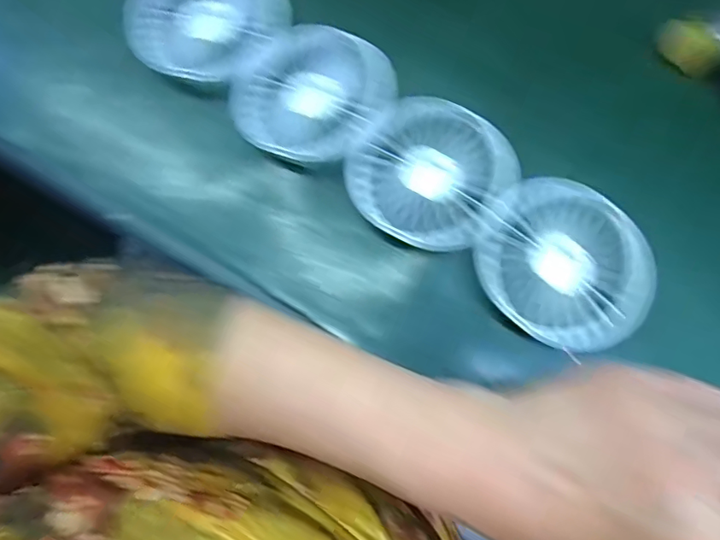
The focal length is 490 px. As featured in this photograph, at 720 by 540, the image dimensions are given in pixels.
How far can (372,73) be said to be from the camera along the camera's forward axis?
11.59 inches

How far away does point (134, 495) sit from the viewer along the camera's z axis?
18.3cm

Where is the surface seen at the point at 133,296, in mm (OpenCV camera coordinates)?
(-103, 12, 224)

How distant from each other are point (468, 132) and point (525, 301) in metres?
0.107

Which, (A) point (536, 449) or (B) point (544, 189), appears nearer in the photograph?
(A) point (536, 449)

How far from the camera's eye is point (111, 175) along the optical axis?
30.5cm

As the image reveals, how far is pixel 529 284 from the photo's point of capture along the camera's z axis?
0.278m

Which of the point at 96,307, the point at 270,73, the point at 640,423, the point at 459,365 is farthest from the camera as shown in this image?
the point at 270,73

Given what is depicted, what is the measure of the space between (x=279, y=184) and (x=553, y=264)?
170mm

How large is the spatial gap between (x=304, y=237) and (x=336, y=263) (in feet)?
0.082

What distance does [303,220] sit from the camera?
11.88 inches

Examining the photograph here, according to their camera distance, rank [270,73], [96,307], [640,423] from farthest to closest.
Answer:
[270,73]
[96,307]
[640,423]

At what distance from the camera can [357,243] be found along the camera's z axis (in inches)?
11.78

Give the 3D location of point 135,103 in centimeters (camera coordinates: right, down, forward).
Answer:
(-14.2, -10.5, 31.3)

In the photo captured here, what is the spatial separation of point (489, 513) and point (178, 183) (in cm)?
24.4

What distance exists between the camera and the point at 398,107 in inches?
11.64

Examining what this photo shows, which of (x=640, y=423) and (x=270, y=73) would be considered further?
(x=270, y=73)

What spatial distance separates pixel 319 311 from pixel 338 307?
0.011 metres

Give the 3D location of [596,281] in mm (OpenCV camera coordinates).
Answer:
(133, 6, 279)

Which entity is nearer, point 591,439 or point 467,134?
point 591,439

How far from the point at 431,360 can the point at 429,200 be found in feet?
0.305

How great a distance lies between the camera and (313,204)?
0.306m

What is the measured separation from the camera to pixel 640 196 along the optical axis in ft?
1.209
